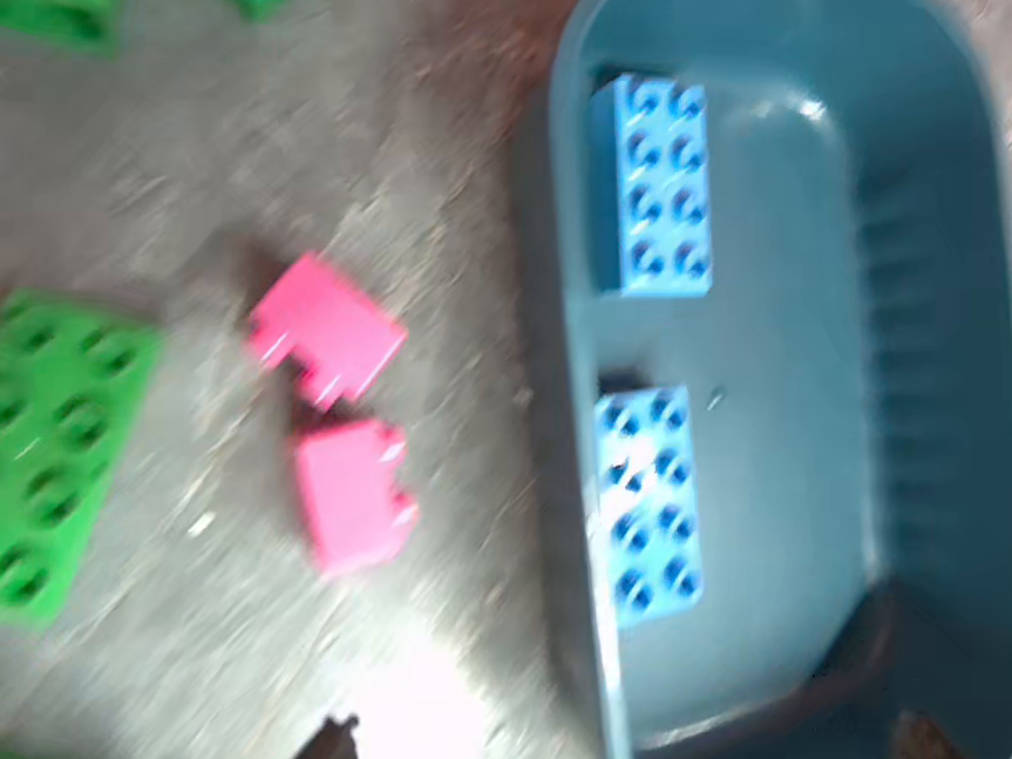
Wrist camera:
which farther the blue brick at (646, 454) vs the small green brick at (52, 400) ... The blue brick
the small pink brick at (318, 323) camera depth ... 8 inches
